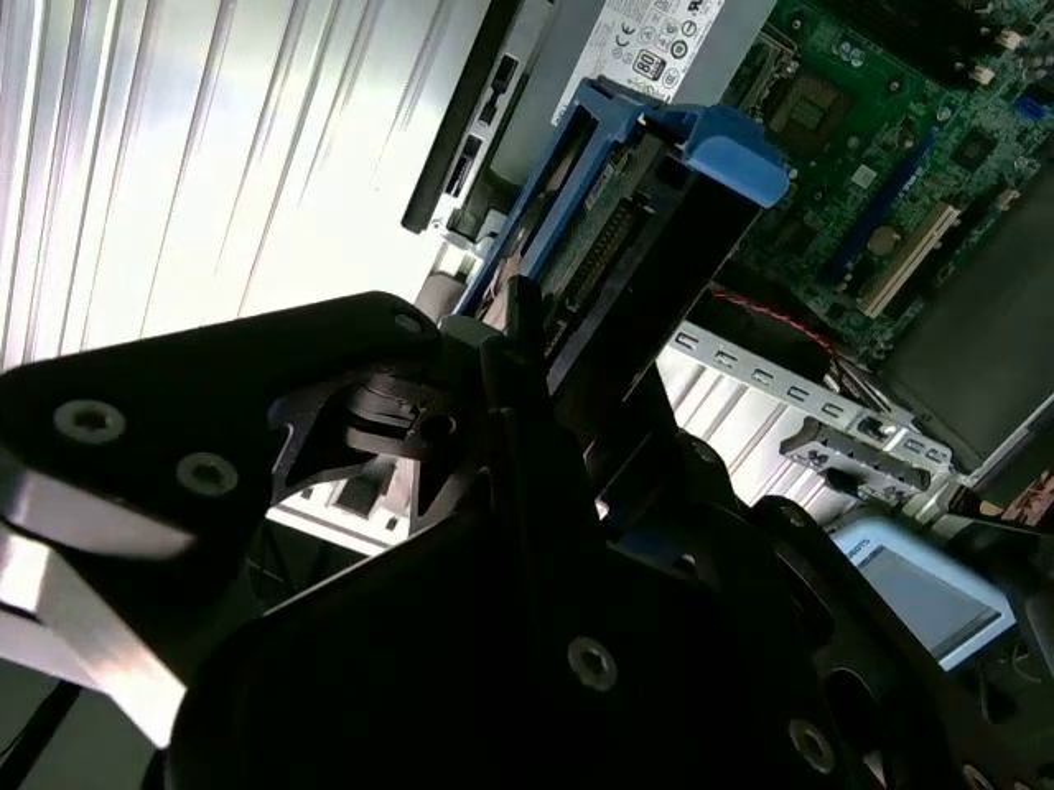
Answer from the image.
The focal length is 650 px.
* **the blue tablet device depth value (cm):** 60.4
